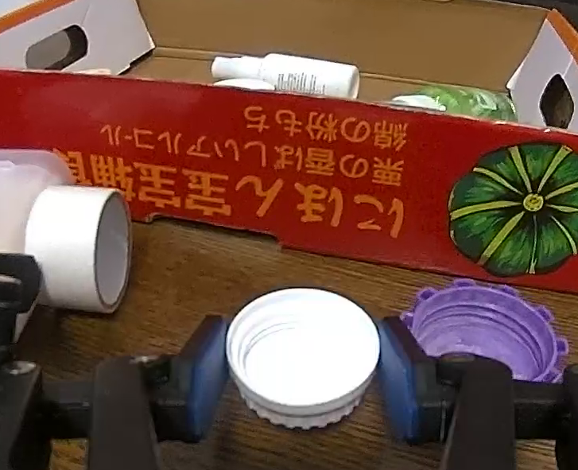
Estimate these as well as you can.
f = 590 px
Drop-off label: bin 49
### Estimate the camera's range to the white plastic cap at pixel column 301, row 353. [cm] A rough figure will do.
around 14 centimetres

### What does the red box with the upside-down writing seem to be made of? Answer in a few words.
Printed cardboard

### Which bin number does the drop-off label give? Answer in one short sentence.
The label gives bin 49.

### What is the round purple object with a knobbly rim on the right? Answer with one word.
Cap

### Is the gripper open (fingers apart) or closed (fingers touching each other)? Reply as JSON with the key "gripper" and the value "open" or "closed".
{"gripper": "open"}

